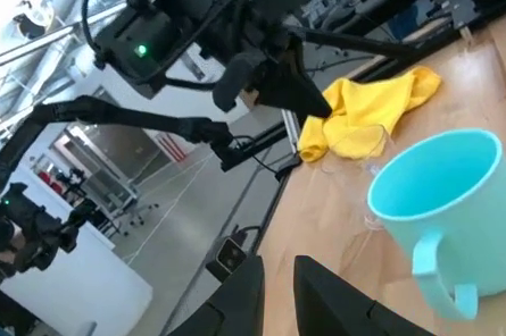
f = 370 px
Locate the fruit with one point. not in frame
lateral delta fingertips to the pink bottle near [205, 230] no pink bottle in this image
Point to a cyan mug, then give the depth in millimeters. [457, 216], 210 millimeters
